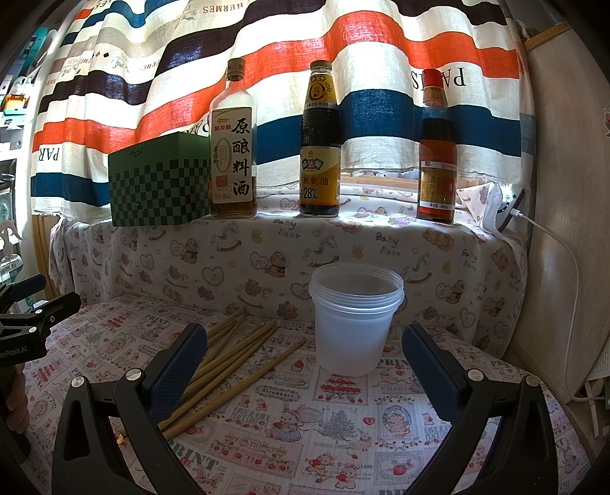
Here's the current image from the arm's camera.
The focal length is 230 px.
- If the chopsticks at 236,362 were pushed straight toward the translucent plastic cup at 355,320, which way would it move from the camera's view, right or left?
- Right
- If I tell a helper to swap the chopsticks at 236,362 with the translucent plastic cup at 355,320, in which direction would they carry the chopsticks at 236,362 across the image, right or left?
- Right
